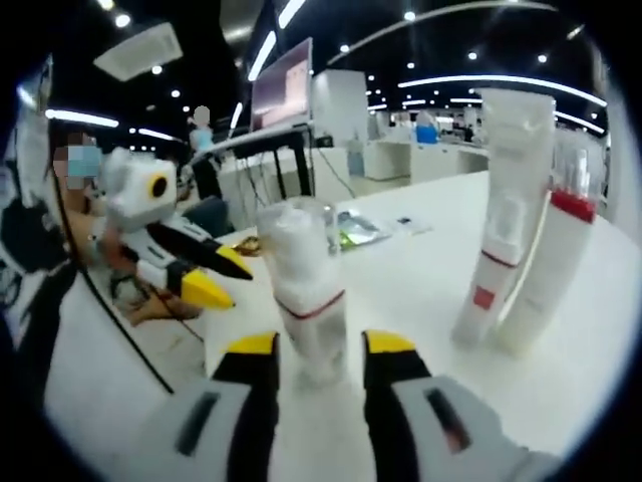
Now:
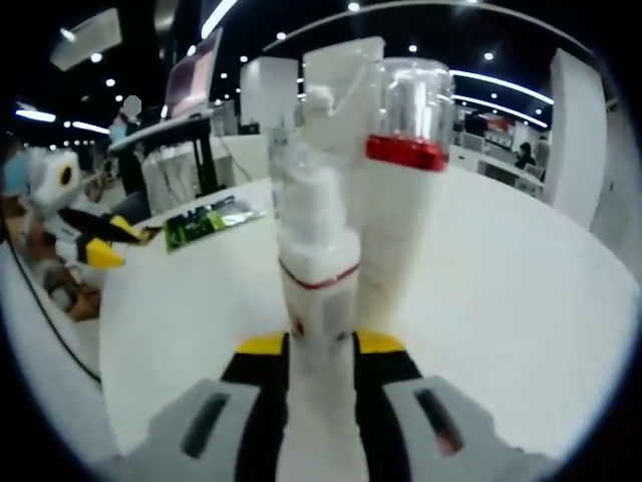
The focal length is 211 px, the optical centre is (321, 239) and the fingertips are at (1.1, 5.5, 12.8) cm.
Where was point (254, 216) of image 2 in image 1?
[381, 235]
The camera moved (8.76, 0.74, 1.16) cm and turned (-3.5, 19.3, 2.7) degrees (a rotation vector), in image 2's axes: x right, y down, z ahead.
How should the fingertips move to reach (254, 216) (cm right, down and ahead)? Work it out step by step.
In image 1: (381, 235)
Lens distortion: too large to triangulate
Depth by eye ≈ 32.0 cm
Right of the camera ≈ -10.6 cm
Down from the camera ≈ -3.6 cm
From the fingertips = (right, down, depth) - fingertips = (-10.6, -3.6, 32.0) - (1.1, 5.5, 12.8) = (-11.7, -9.1, 19.2) cm
Between the fingers? no
